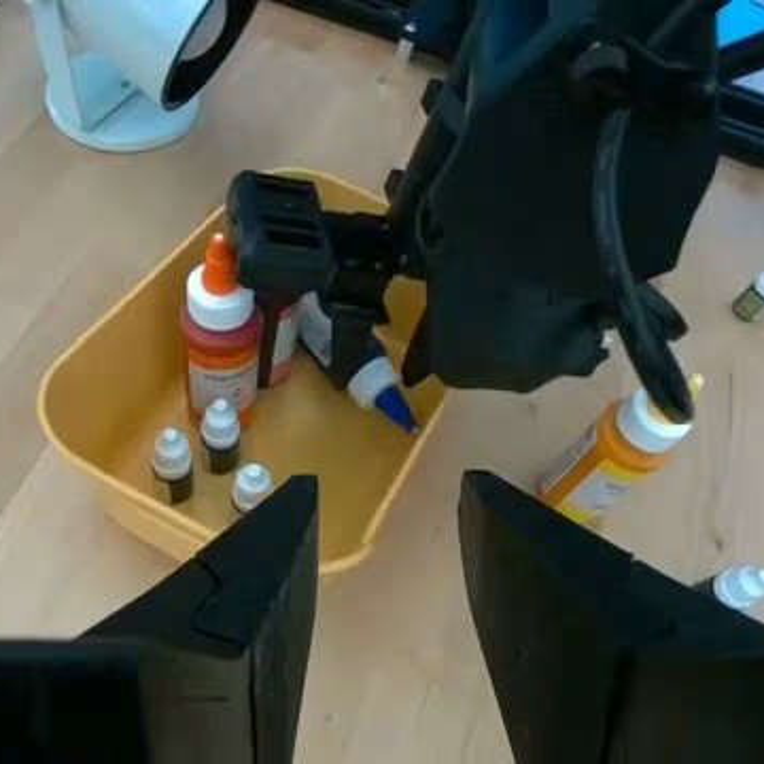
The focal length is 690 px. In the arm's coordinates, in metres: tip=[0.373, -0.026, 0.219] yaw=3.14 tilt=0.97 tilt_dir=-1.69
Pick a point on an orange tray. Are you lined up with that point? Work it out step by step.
Orange tray: pixel (102, 433)
Spot straight below the gripper: (273, 735)
Error right in the picture ≈ -0.087 m
Error up in the picture ≈ 0.118 m
Picture right, in the arm's axes = (cos(yaw), sin(yaw)) = (cos(3.14), sin(3.14)) = (-1.000, 0.002)
Picture up, in the arm's axes = (-sin(yaw), cos(yaw)) = (-0.002, -1.000)
Move = error right × picture right + error up × picture up = -0.087 × (-1.000, 0.002) + 0.118 × (-0.002, -1.000) = (0.087, -0.118) m
New position = tip + move = (0.373, -0.026) + (0.087, -0.118) = (0.460, -0.144) m
Distance to move = √(0.087² + (-0.118)²) = 0.147 m
Lined up (within 0.02 m)? 0.147 ≥ 0.02, so no
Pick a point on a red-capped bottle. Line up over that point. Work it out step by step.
Red-capped bottle: pixel (215, 342)
Spot straight below the gripper: (273, 735)
Error right in the picture ≈ -0.038 m
Error up in the picture ≈ 0.136 m
Picture right, in the arm's axes = (cos(yaw), sin(yaw)) = (cos(3.14), sin(3.14)) = (-1.000, 0.002)
Picture up, in the arm's axes = (-sin(yaw), cos(yaw)) = (-0.002, -1.000)
Move = error right × picture right + error up × picture up = -0.038 × (-1.000, 0.002) + 0.136 × (-0.002, -1.000) = (0.038, -0.136) m
New position = tip + move = (0.373, -0.026) + (0.038, -0.136) = (0.411, -0.162) m
Distance to move = √(0.038² + (-0.136)²) = 0.141 m
Lined up before the move (within 0.02 m)? 0.141 ≥ 0.02, so no
